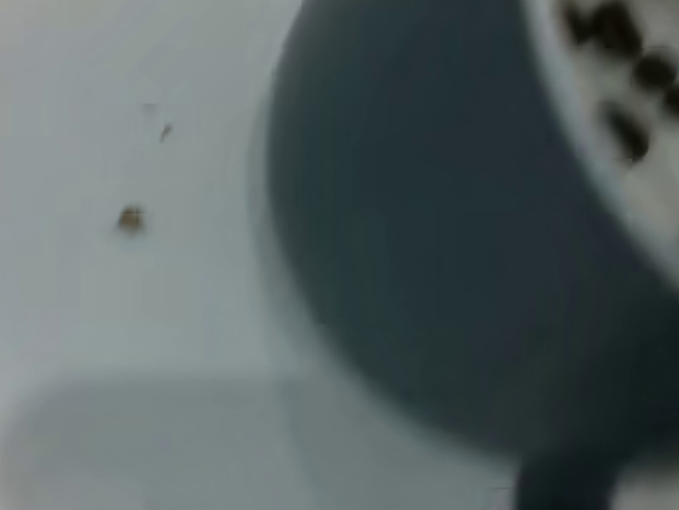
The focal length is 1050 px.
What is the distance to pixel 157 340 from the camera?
0.167 m

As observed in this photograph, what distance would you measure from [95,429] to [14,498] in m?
0.016

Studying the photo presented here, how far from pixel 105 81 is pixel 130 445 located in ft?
0.195

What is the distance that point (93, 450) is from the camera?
161 mm

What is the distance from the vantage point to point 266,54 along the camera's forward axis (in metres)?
0.181

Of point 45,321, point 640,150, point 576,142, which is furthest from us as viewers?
point 640,150

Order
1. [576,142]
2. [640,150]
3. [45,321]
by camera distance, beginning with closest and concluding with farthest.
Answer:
[576,142] → [45,321] → [640,150]

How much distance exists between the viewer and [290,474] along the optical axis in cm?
16.9

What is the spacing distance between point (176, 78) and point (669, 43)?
0.310ft

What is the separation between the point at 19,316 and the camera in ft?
0.531

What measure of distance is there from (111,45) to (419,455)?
3.36 inches

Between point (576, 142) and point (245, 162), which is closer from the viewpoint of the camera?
point (576, 142)

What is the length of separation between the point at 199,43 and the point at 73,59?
0.021 meters

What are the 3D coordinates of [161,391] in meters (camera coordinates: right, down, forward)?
(-0.029, 0.022, 0.166)

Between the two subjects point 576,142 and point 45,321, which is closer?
point 576,142

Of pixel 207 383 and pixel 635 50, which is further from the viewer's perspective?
pixel 635 50

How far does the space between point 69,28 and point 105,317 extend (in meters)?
0.048

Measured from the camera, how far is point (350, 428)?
0.173m

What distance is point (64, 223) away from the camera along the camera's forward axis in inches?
6.54

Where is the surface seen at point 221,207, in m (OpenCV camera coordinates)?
(-0.020, -0.008, 0.174)

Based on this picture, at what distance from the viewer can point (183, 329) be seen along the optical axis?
169 mm

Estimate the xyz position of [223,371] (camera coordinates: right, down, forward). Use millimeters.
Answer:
(-19, 19, 169)

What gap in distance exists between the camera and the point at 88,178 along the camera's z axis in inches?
6.64
